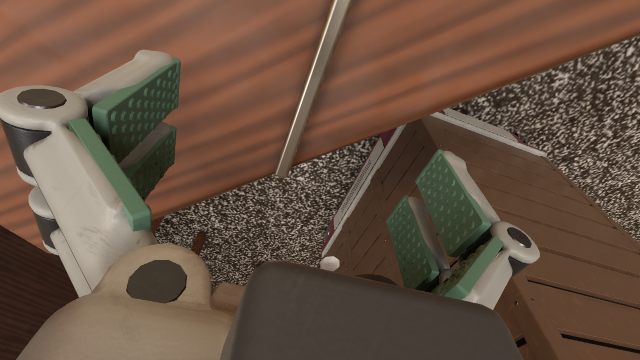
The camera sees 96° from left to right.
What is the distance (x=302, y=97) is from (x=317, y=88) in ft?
0.037

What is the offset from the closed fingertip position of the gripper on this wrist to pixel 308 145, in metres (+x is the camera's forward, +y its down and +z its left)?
(0.080, -0.014, 0.001)

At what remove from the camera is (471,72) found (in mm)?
181

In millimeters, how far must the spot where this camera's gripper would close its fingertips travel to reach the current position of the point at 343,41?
81

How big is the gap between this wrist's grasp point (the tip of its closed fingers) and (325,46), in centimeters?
7.1

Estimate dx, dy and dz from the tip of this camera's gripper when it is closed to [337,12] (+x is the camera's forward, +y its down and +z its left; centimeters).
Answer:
(1.9, -7.7, -1.7)

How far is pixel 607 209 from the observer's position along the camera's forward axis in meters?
1.314

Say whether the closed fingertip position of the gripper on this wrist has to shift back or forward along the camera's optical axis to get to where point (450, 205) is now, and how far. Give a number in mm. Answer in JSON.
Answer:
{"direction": "back", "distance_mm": 22}

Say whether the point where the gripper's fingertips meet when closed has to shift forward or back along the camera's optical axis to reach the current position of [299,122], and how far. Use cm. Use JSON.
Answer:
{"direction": "forward", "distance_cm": 5.9}

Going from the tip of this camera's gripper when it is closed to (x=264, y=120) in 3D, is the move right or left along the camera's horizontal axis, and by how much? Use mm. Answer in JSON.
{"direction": "left", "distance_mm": 31}

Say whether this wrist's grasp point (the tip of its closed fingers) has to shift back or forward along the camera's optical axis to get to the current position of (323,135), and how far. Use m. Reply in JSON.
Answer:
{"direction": "forward", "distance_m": 0.075}

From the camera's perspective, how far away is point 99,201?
0.055 metres

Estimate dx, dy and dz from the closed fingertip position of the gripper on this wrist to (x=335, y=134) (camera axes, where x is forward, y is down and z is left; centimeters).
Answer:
(7.4, -2.1, -1.9)

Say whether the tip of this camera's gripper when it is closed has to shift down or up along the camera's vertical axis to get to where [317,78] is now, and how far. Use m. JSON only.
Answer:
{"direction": "up", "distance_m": 0.050}

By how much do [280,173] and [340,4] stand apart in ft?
0.390

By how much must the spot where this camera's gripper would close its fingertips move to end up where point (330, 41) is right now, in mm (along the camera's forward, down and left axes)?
(28, -66, -14)

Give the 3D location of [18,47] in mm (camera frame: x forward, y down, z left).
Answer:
(173, -79, 180)

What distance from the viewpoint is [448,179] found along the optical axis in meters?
0.120

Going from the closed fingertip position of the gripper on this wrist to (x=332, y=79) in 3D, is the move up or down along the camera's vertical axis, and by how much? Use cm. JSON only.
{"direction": "up", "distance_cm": 5.2}
